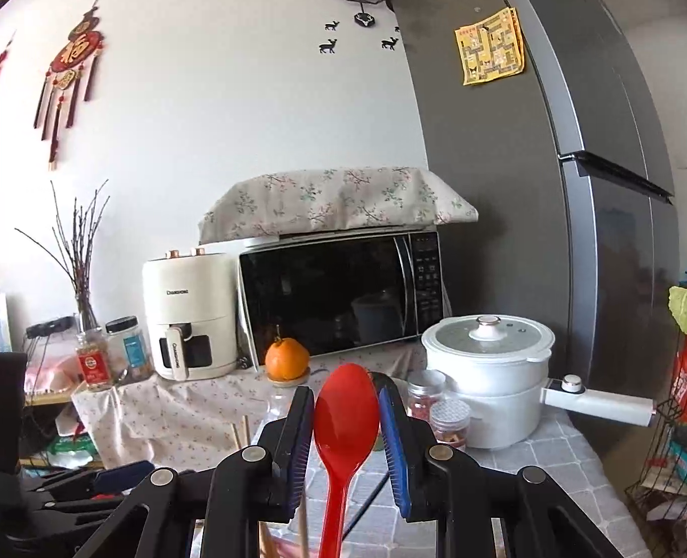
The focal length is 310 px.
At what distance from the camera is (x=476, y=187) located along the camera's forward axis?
2.581ft

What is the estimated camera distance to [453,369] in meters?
0.424

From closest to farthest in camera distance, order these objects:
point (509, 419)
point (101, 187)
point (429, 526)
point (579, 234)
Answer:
point (429, 526)
point (509, 419)
point (579, 234)
point (101, 187)

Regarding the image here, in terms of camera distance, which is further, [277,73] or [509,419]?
[277,73]

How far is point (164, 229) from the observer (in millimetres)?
839

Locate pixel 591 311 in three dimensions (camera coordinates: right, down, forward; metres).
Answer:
(0.487, 0.048, 0.466)

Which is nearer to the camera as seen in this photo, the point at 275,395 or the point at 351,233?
the point at 275,395

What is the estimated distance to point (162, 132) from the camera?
32.26 inches

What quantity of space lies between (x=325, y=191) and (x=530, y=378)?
50.2 cm

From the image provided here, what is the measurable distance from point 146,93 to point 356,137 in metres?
0.782

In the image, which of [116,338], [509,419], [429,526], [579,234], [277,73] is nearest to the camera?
[429,526]

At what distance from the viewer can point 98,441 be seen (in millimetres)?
541

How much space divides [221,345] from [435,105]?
96.0 cm

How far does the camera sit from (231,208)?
1.806 feet

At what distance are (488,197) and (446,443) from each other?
0.635m

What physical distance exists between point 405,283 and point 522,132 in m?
0.462

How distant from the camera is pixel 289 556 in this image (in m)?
0.202

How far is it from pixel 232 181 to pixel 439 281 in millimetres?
669

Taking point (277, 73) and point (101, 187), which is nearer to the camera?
point (101, 187)

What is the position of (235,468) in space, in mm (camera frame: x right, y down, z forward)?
(-28, 48, 65)

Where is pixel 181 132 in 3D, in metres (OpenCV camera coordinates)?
(-0.523, -0.496, 0.836)

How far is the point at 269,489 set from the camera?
0.063m

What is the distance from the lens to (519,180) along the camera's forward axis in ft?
2.043
